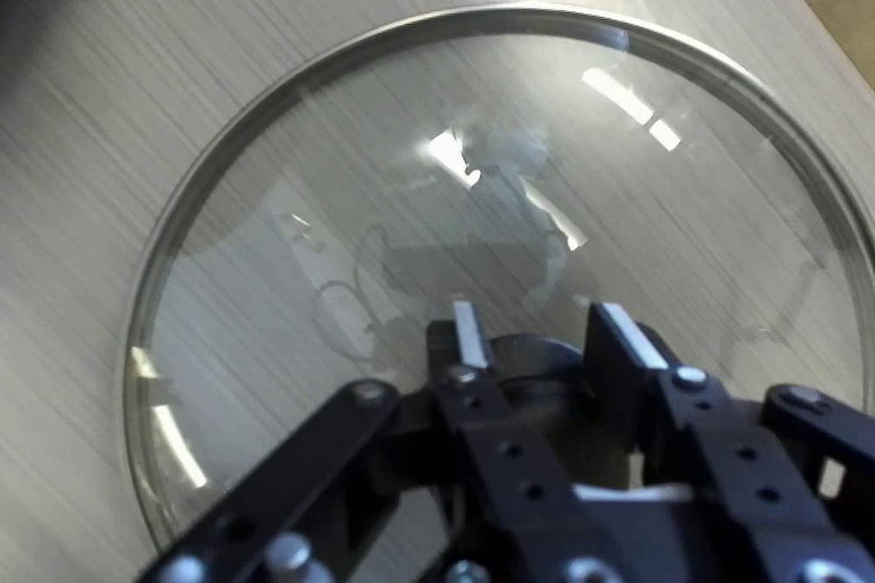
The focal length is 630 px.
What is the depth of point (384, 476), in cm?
11.7
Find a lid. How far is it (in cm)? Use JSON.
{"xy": [525, 157], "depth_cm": 19.9}
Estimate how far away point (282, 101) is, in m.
0.197
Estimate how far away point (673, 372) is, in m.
0.130
